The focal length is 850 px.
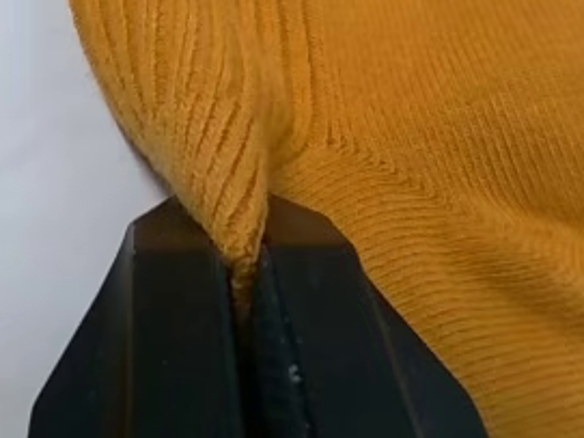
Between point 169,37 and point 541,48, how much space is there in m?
0.048

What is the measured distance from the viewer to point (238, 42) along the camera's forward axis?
10.3 centimetres

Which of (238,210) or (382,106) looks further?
(382,106)

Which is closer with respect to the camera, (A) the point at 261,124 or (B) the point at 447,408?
(B) the point at 447,408

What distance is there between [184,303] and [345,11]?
5.6cm

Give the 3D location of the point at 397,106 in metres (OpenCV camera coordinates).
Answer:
(0.013, -0.014, 0.109)

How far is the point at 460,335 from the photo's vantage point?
0.101 m

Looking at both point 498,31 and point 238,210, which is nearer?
point 238,210

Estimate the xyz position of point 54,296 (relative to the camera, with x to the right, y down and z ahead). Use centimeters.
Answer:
(-2.7, 0.9, 9.7)

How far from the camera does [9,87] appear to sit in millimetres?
103

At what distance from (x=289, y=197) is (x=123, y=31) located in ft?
0.094

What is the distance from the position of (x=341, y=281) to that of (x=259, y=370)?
0.034 ft

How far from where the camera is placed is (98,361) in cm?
6.8

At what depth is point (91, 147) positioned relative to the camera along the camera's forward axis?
103 mm

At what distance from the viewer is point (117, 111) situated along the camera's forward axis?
103mm

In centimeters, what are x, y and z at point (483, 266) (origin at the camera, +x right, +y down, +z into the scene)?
(2.2, 0.5, 10.4)

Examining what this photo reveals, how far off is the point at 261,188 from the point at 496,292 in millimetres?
31

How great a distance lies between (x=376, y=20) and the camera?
11.3cm

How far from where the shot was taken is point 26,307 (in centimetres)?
9.6

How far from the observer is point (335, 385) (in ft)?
0.219
